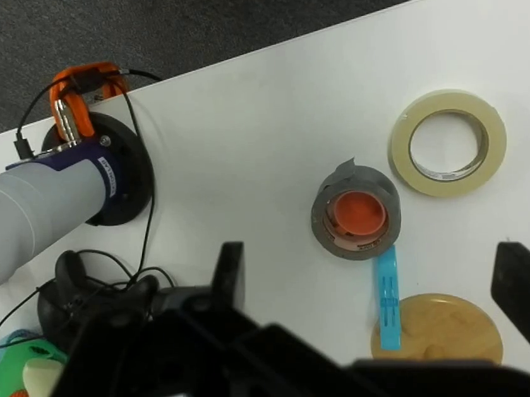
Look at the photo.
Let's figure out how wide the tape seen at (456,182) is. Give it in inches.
4.7 in
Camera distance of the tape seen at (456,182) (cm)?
52.6 cm
